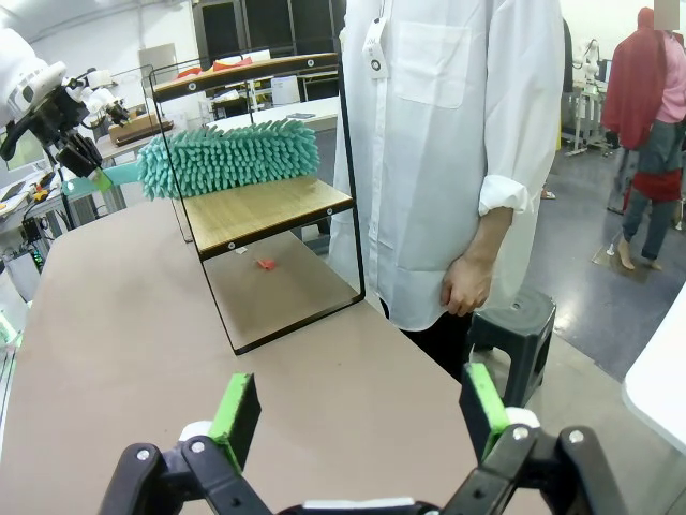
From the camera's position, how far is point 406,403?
40.7cm

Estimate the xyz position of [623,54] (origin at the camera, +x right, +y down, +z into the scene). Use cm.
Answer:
(140.6, -107.9, 134.7)

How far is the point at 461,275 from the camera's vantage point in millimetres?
654

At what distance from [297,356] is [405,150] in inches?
14.77

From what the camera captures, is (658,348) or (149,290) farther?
(149,290)

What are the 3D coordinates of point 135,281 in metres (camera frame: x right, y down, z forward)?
(-0.409, 0.025, 0.681)

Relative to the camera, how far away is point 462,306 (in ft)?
2.146

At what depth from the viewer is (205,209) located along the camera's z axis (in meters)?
0.510

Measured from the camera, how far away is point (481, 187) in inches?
23.57

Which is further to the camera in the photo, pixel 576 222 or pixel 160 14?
pixel 160 14

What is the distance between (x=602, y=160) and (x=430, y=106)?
159.33 inches

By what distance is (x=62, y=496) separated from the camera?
11.99 inches

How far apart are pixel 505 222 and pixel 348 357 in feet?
1.131

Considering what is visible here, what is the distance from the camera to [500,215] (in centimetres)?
59.5

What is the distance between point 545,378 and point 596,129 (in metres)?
3.798

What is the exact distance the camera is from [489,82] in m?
0.501

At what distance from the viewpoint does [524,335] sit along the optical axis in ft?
3.460

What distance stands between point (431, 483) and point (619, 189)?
295.5 centimetres

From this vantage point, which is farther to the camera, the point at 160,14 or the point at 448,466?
the point at 160,14

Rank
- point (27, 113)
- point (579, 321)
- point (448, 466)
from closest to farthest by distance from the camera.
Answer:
point (448, 466) < point (27, 113) < point (579, 321)

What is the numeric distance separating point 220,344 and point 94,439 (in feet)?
0.730

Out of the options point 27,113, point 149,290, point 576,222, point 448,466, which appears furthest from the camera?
point 576,222

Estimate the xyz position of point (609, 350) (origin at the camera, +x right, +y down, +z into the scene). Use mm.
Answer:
(1150, 353, 1366)
